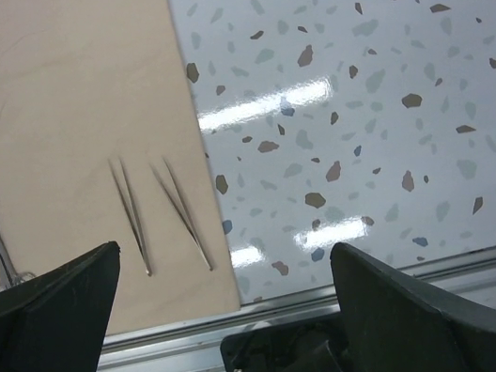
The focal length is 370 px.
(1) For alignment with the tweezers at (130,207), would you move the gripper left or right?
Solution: left
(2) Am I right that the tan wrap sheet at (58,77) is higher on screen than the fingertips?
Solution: yes
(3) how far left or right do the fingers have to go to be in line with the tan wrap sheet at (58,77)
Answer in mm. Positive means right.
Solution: -180
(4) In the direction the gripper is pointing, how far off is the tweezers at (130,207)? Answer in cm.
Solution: 17.4
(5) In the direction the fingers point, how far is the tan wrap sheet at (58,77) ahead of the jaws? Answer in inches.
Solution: 10.8
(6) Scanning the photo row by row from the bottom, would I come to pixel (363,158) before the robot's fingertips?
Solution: no
